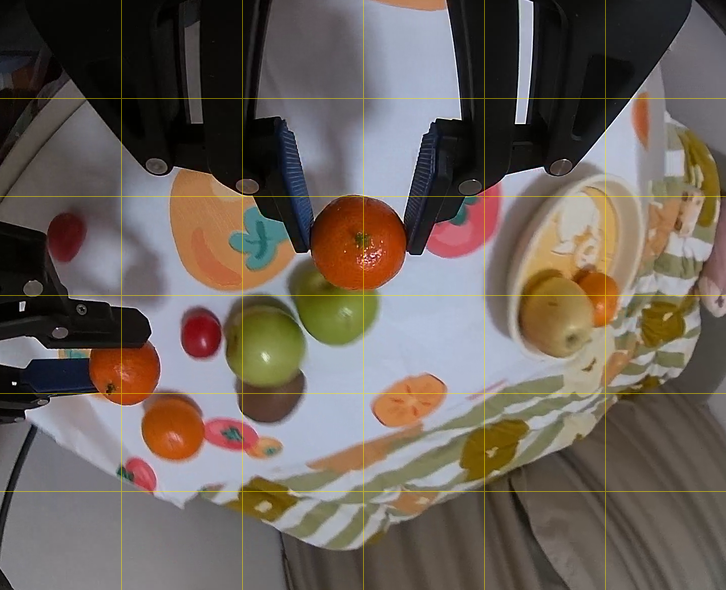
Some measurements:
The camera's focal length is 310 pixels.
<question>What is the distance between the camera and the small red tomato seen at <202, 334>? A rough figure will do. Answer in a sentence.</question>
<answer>The distance from the camera to the small red tomato seen at <202, 334> comes out to 19 cm.</answer>
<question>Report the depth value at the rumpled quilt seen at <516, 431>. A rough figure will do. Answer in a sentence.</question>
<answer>The rumpled quilt seen at <516, 431> is at a depth of 80 cm.</answer>
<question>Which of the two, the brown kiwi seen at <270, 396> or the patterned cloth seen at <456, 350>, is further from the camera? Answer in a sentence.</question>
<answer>Between the patterned cloth seen at <456, 350> and the brown kiwi seen at <270, 396>, the one that lies farther from the camera is the patterned cloth.</answer>
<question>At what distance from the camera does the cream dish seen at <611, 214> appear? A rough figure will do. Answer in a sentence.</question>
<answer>Along the camera's viewing axis, the cream dish seen at <611, 214> is 24 cm out.</answer>
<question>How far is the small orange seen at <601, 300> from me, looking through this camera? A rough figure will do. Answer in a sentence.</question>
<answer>The small orange seen at <601, 300> is at a depth of 24 cm.</answer>
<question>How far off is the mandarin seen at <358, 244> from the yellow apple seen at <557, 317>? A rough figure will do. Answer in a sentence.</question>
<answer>The direct distance between the yellow apple seen at <557, 317> and the mandarin seen at <358, 244> works out to 21 cm.</answer>
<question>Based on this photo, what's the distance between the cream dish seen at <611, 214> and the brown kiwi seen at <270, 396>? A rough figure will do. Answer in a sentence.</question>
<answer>distance from the cream dish seen at <611, 214> to the brown kiwi seen at <270, 396> is roughly 37 cm</answer>
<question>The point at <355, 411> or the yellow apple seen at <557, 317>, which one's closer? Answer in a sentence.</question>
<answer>Depth-wise, of the yellow apple seen at <557, 317> and the point at <355, 411>, the nearer is the yellow apple seen at <557, 317>.</answer>
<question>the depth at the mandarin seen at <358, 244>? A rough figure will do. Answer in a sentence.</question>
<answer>In this image, the depth of the mandarin seen at <358, 244> is roughly 11 cm.</answer>
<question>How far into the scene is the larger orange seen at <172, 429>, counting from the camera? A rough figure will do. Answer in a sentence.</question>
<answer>Judging by eye, the larger orange seen at <172, 429> is 21 cm from the camera.</answer>
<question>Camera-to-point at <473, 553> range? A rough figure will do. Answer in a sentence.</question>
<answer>The point at <473, 553> appears at a camera distance of 84 cm.</answer>
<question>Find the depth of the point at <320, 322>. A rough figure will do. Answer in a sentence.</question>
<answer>The distance from the camera to the point at <320, 322> is 18 cm.</answer>
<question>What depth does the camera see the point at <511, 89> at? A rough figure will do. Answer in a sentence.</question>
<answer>In camera coordinates, the point at <511, 89> has a depth of 5 cm.</answer>
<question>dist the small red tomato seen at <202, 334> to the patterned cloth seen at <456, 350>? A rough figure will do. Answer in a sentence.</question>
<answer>The distance separating the small red tomato seen at <202, 334> and the patterned cloth seen at <456, 350> is roughly 22 cm.</answer>
